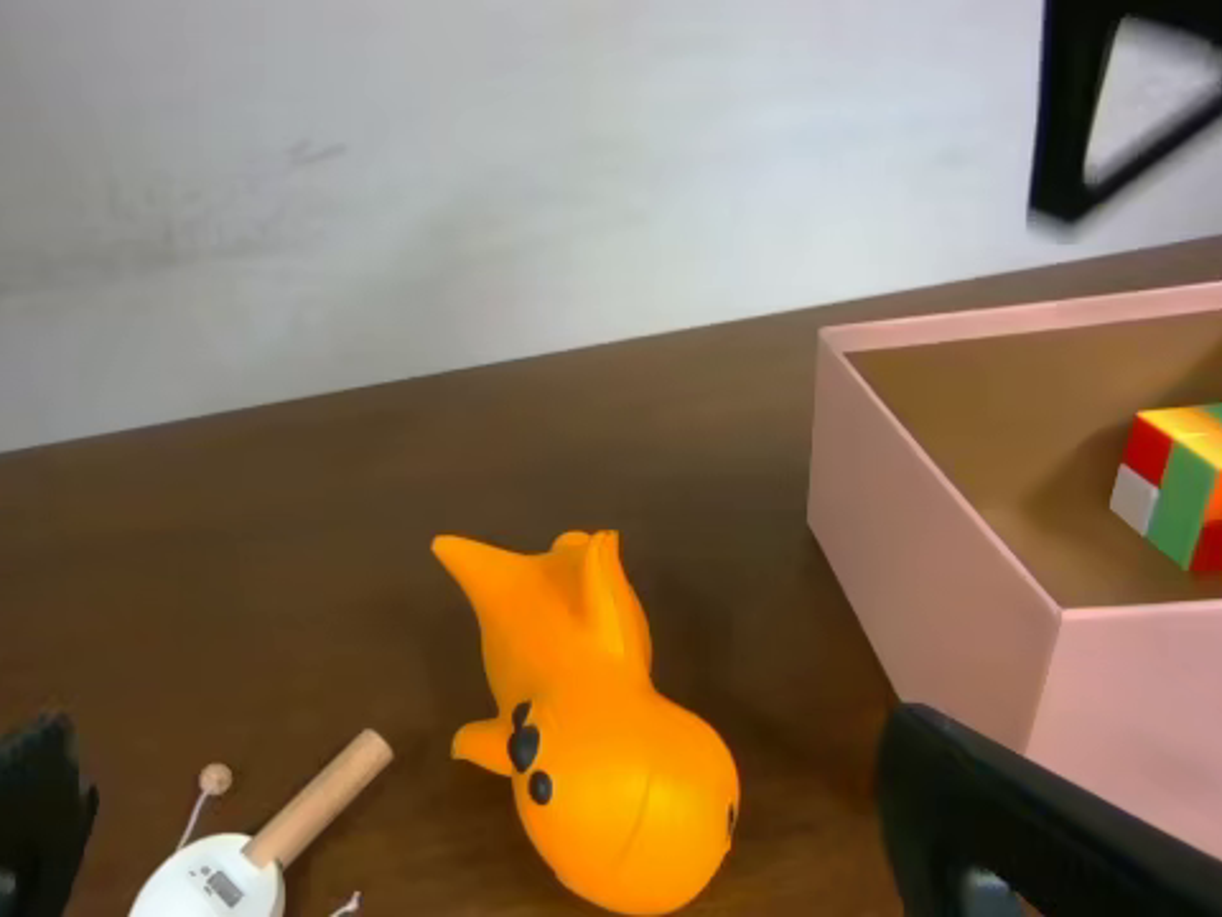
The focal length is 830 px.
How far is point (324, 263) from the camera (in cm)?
58.5
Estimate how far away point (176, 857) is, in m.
0.274
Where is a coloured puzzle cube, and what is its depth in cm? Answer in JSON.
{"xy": [1207, 485], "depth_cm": 30.5}
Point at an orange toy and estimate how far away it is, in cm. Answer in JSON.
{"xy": [614, 760], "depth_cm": 22.3}
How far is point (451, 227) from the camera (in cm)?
58.4
